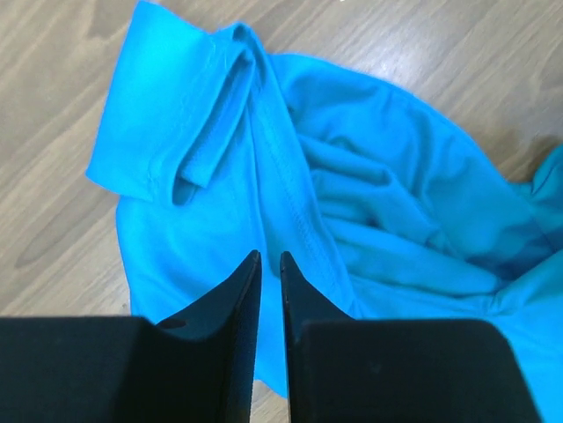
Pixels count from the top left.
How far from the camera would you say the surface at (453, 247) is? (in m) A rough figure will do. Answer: about 0.20 meters
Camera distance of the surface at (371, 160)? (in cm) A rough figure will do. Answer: about 19 centimeters
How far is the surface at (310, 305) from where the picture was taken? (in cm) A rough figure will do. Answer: about 9 centimeters
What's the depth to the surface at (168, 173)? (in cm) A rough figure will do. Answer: about 17 centimeters
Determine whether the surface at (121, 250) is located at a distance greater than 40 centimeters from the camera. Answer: no
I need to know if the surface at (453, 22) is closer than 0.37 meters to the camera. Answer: yes
